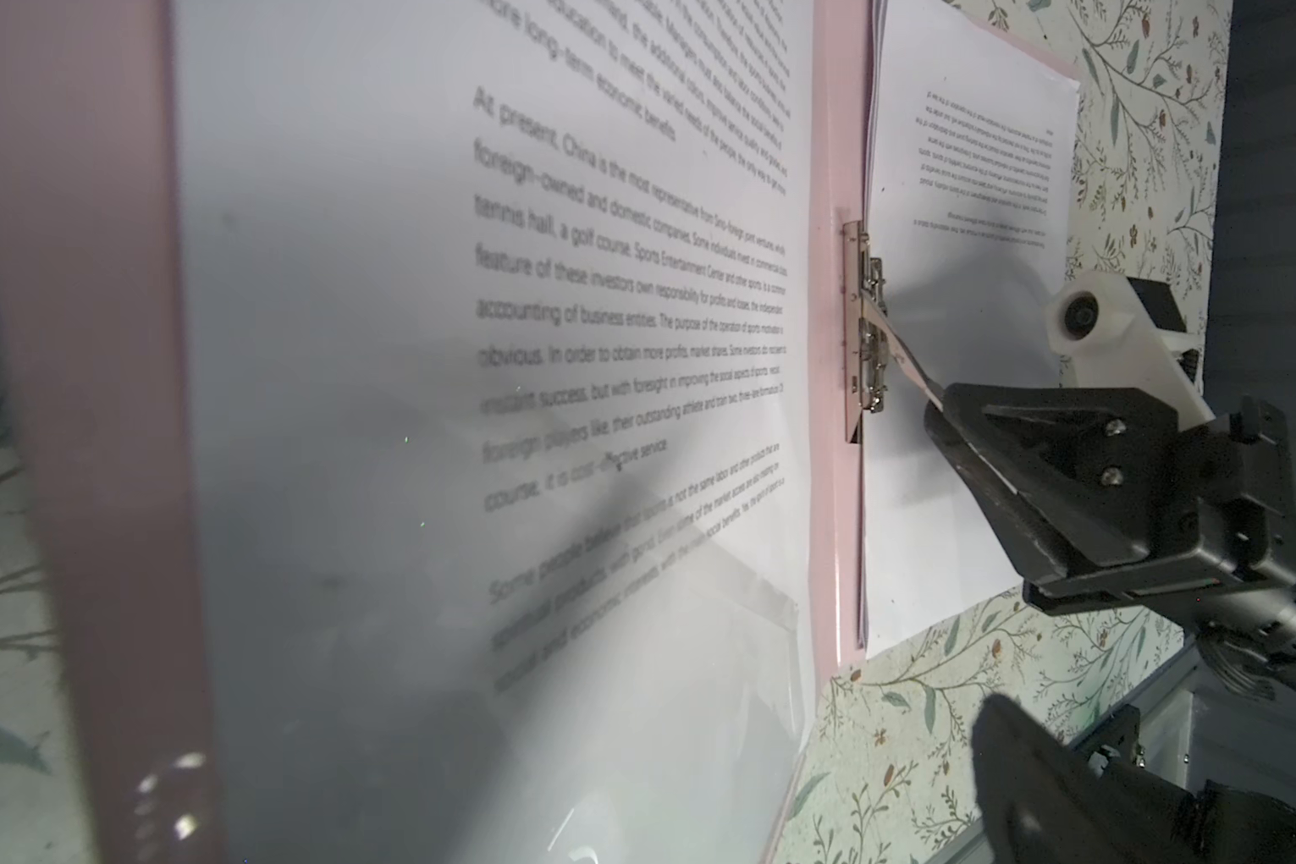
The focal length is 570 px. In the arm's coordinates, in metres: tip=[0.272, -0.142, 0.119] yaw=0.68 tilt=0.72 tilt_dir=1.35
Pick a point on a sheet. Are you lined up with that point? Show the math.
Sheet: pixel (973, 118)
Spot straight below the gripper: (498, 566)
Gap right in the image ≈ 0.258 m
Gap up in the image ≈ 0.185 m
Image right, in the arm's axes = (cos(yaw), sin(yaw)) = (cos(0.68), sin(0.68)) = (0.778, 0.629)
Image up, in the arm's axes = (-sin(yaw), cos(yaw)) = (-0.629, 0.778)
Move = gap right × image right + gap up × image up = 0.258 × (0.778, 0.629) + 0.185 × (-0.629, 0.778) = (0.084, 0.306) m
Target = tip + move = (0.272, -0.142) + (0.084, 0.306) = (0.356, 0.164) m
Length of the move = √(0.084² + 0.306²) = 0.317 m
Lined up (within 0.02 m)? 0.317 ≥ 0.02, so no
